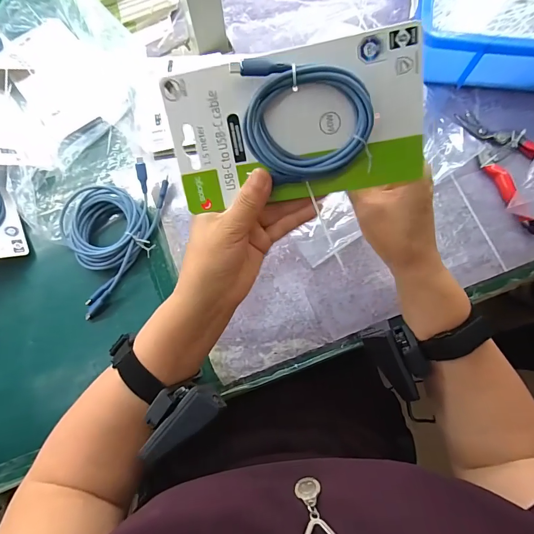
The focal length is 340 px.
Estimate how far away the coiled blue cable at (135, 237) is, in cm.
38.8
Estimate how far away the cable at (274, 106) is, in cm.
24.5
